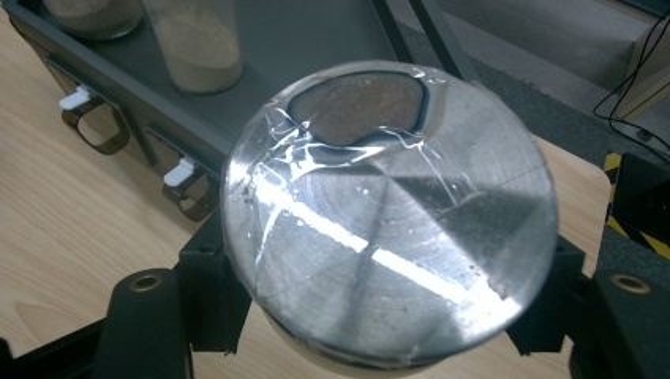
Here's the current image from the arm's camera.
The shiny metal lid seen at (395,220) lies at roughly 0.064 metres from the camera.
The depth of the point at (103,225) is 0.319 metres.
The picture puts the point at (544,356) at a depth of 0.307 metres.
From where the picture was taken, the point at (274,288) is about 0.059 metres away.
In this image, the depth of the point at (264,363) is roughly 0.279 metres.
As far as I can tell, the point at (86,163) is 0.346 metres from the camera.
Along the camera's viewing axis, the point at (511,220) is 0.065 metres out.
